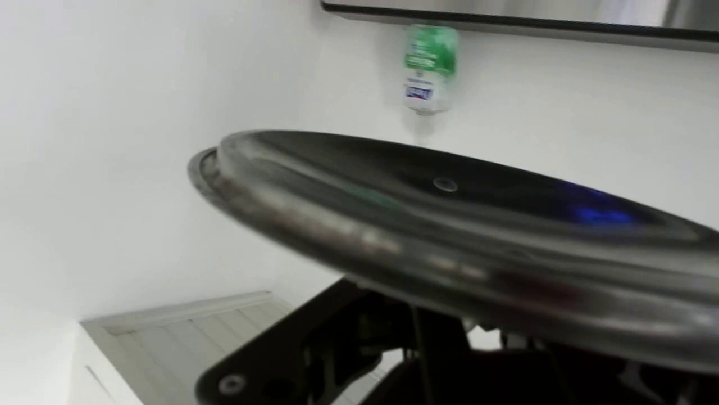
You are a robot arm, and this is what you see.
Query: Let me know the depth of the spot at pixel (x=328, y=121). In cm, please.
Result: 71.4 cm or so.
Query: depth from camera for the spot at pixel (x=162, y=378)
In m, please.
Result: Close to 0.551 m.
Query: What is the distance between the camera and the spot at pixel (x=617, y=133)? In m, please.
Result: Looks like 0.461 m.
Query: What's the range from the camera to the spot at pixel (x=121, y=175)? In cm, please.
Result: Roughly 56.6 cm from the viewpoint.
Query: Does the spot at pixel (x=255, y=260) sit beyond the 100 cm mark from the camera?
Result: no
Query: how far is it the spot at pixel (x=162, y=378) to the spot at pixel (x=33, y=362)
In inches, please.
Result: ~7.7 in
